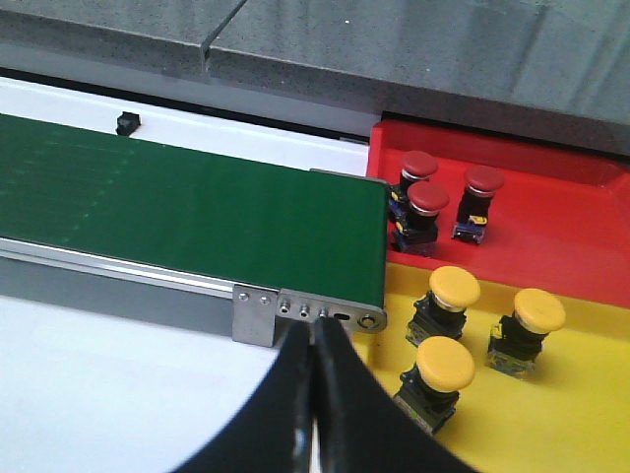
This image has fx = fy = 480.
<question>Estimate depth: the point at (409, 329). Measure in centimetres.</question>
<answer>It's 41 centimetres away.</answer>
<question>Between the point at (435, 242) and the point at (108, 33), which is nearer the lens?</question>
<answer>That's the point at (435, 242).</answer>
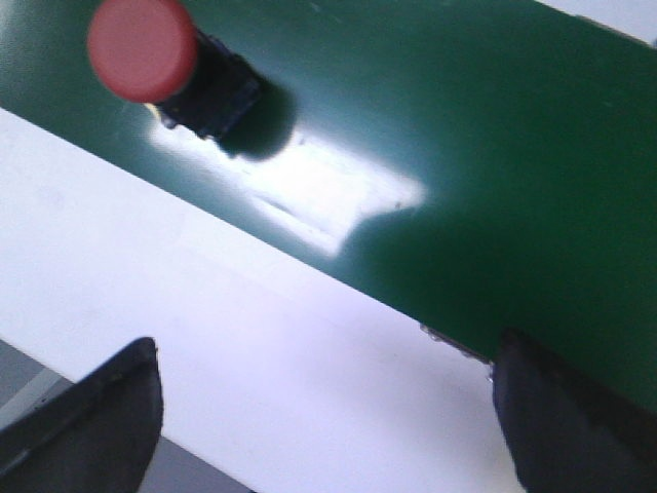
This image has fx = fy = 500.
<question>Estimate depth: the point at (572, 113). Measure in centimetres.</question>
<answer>It's 22 centimetres away.</answer>
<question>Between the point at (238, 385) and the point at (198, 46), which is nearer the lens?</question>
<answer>That's the point at (198, 46).</answer>
